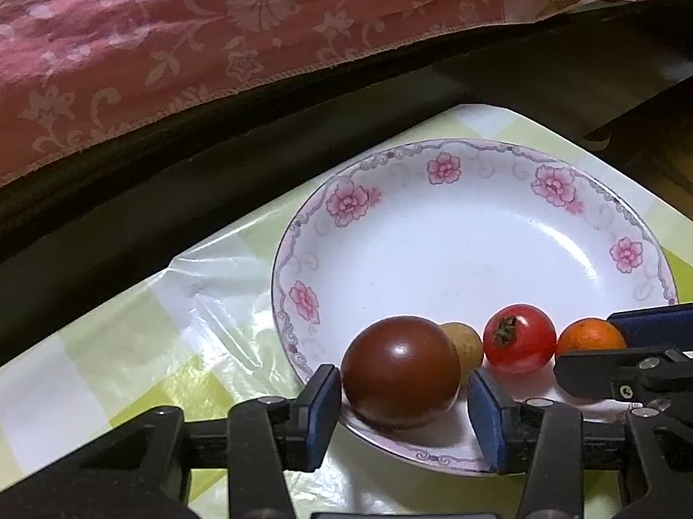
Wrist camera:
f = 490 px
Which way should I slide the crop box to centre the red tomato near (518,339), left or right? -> right
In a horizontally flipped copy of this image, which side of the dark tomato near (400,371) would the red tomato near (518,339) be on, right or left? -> left
